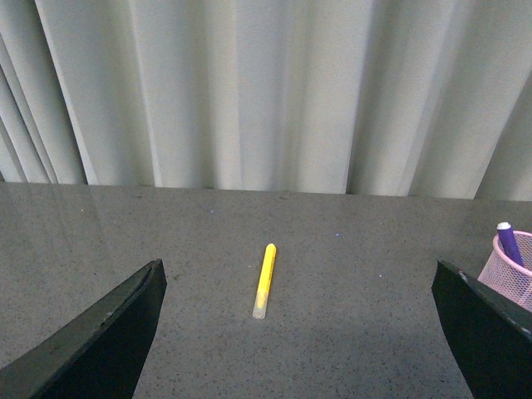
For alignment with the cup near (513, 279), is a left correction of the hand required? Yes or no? No.
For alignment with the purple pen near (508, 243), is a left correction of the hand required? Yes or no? No.
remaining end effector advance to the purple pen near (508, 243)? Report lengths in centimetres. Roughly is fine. 24
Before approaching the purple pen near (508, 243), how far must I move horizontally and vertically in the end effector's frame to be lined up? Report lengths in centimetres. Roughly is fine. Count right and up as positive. [28, -17]
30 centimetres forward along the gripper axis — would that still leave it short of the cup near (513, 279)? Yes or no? No.
